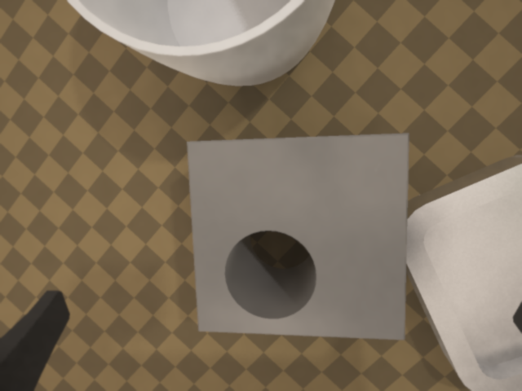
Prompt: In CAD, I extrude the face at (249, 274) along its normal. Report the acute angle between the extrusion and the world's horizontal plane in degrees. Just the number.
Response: 0

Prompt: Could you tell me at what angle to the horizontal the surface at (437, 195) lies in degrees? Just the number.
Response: 89

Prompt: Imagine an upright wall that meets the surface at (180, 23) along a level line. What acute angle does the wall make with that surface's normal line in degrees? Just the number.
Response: 0

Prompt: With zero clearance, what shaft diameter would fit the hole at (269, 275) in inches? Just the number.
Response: 1

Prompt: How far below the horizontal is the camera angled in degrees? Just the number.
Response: 79

